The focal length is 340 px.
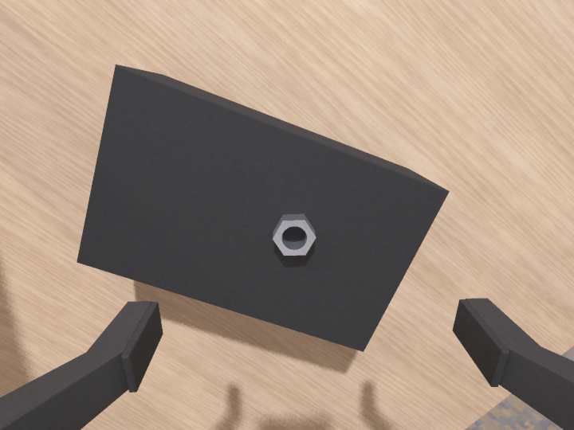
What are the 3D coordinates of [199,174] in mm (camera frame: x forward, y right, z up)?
(174, -44, 20)

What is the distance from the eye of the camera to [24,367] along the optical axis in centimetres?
29.3

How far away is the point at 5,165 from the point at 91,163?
59 millimetres

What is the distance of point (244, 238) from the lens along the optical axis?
0.608 feet

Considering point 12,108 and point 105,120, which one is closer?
point 105,120

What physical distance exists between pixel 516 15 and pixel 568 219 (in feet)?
0.48

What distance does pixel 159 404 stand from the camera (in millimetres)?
306

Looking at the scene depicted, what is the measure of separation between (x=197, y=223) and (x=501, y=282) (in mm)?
235

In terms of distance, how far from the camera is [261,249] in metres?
0.19

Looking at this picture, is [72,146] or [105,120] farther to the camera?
[72,146]

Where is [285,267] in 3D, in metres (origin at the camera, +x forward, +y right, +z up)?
(0.191, -0.001, -0.030)

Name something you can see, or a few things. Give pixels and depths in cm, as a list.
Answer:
- box (226,201): 17.9 cm
- nut (294,246): 18.0 cm

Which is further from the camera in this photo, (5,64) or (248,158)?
(5,64)

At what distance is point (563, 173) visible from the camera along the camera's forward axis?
0.788ft

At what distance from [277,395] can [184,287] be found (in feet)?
0.55

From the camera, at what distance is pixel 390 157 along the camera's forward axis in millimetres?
236

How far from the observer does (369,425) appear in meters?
0.31

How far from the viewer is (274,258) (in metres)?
0.19
